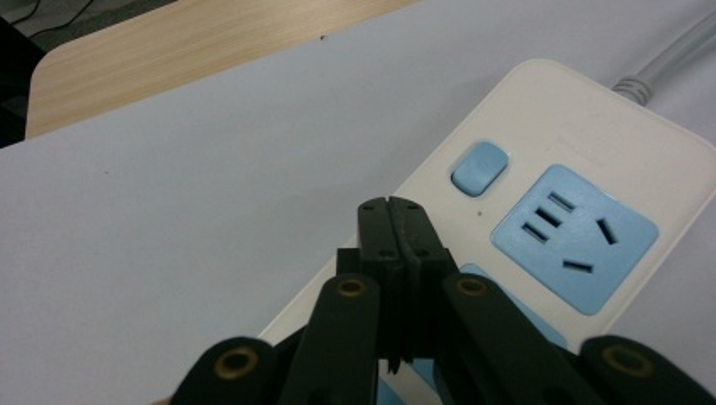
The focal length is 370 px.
Seen from the camera, which is farther off, the spot at pixel x=514, y=98 or the spot at pixel x=561, y=319?

The spot at pixel x=514, y=98.

How far does the spot at pixel x=249, y=237 lie from the point of view of this shot? No need to be exact.

0.16 meters.

Check whether the distance from the camera to the spot at pixel x=198, y=70 is below 0.09 meters. (Y/N)

N.

Camera-to-spot at pixel x=215, y=98 range? No need to be exact.

0.19 meters.

